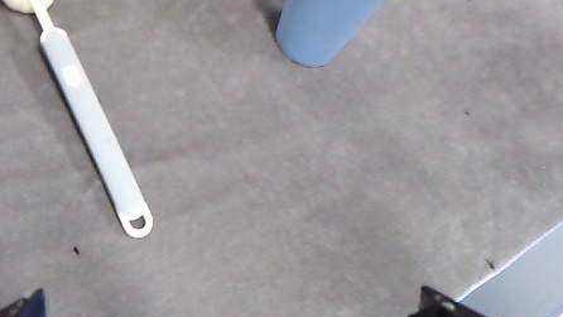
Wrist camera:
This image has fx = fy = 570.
In the horizontal range covered by the cup and the grey handle, is the grey handle at the left or right end?
Answer:
left
Would pushing the cup to the left, as seen from the camera, move it toward the grey handle?
Answer:
yes
Which is nearer to bumping into the bottom border of the picture: the grey handle or the cup?
Answer:
the grey handle
